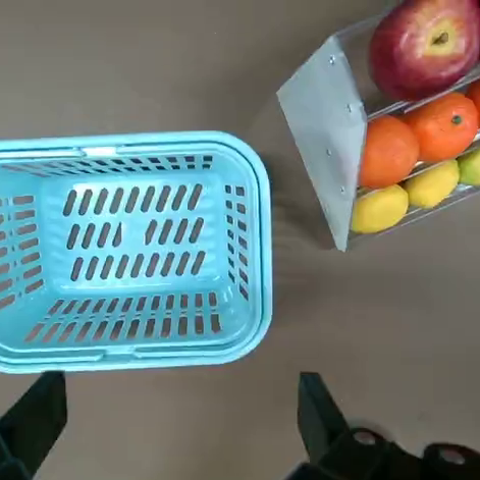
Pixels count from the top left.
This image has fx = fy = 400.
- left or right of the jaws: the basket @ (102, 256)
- Left
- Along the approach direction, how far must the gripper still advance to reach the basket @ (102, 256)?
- 16.2 in
